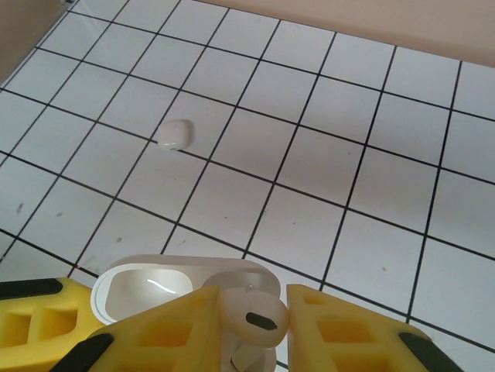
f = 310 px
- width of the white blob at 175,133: 5 centimeters
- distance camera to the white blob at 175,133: 45 centimeters
